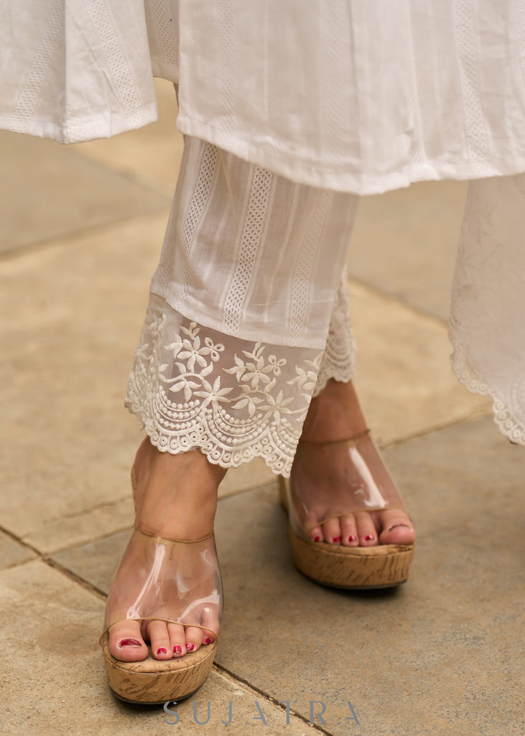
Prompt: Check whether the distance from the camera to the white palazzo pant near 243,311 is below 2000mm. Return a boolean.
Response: true

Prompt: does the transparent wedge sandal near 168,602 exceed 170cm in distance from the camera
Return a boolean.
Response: false

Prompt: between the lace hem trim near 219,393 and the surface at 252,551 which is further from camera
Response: the surface at 252,551

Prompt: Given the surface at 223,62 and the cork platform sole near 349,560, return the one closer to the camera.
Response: the surface at 223,62

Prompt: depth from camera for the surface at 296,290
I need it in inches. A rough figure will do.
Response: 49in

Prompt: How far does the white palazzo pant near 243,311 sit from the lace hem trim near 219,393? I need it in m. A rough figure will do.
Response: 0.07m

